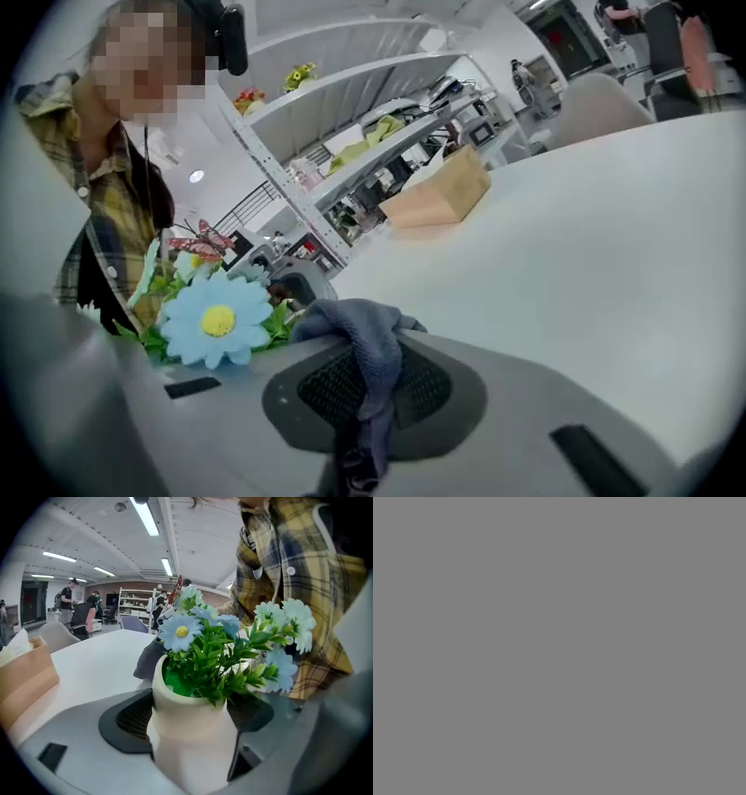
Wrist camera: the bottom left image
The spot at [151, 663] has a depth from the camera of 0.148 m.
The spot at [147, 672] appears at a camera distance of 0.150 m.
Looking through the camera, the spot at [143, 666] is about 0.146 m away.
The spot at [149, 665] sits 0.148 m from the camera.
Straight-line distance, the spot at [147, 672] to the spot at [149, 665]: 0.014 m.
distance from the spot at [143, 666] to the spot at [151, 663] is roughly 0.017 m
